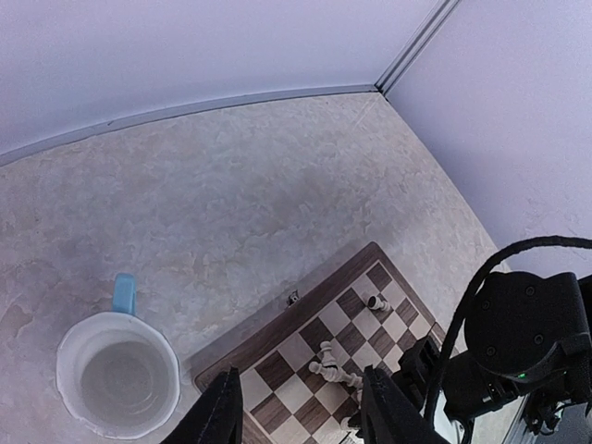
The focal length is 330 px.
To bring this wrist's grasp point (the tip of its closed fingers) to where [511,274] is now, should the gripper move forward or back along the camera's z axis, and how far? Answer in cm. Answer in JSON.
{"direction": "forward", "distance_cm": 4.7}

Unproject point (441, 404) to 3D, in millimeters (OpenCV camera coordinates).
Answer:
(104, 131, 194)

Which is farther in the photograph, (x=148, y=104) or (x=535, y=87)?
(x=535, y=87)

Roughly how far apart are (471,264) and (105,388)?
0.592m

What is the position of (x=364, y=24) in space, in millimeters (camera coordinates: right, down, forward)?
(128, -374, 531)

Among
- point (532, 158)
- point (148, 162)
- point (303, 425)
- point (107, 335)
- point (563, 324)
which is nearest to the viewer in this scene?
point (563, 324)

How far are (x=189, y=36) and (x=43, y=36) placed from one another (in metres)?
0.190

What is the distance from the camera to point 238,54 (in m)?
0.445

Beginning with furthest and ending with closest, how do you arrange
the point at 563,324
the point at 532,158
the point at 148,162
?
1. the point at 532,158
2. the point at 148,162
3. the point at 563,324

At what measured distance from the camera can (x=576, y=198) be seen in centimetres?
51.0

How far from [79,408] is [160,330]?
143mm

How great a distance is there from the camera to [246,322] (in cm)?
32.9

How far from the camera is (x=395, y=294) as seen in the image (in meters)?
0.401

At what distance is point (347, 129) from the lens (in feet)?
1.912

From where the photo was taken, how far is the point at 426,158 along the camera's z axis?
2.169 ft

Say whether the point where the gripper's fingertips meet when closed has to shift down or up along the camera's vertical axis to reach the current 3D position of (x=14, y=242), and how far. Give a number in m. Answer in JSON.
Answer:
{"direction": "up", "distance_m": 0.029}

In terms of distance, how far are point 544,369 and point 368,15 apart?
60.0 centimetres

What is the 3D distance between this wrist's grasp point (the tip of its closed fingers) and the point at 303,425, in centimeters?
23.1

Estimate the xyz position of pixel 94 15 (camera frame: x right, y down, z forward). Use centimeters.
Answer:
(-21.7, -22.3, 25.4)

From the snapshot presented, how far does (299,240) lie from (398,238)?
0.573 feet

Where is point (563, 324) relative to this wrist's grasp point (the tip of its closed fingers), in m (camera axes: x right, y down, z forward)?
(0.130, -0.001, 0.024)

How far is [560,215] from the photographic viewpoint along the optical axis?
0.551 metres

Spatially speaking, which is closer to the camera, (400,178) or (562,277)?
(562,277)

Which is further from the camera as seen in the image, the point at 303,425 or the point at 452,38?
the point at 452,38

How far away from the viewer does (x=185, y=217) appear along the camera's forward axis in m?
0.362

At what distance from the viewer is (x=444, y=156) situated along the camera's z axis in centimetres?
73.0

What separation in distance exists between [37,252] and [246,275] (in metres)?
0.236
